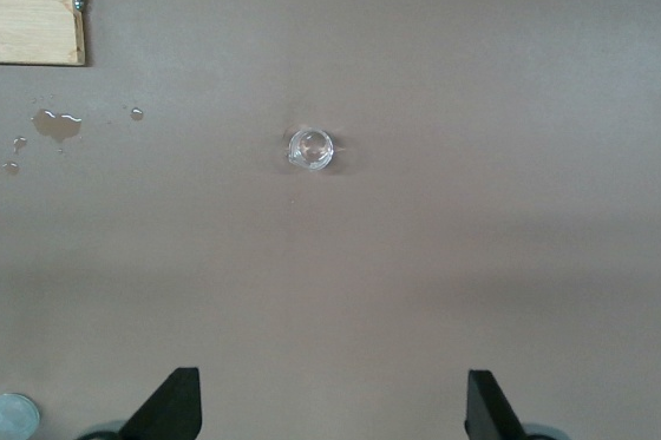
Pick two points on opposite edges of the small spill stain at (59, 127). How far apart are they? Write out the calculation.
Physical span ≈ 5.5 cm
Edges: (34, 121), (79, 132)
Apparent span = √((79 - 34)² + (132 - 121)²) = 46 px
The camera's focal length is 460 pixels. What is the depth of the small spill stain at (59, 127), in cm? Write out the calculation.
Distance from the camera = focal length × physical span / apparent span = 460 × 5.5 / 46 = 55.0 cm
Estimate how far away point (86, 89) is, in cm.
54.9
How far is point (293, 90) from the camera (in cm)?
55.3
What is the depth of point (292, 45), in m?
0.543
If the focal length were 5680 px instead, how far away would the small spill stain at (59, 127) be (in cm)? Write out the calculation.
Distance from the camera = focal length × physical span / apparent span = 5680 × 5.5 / 46 = 679.1 cm
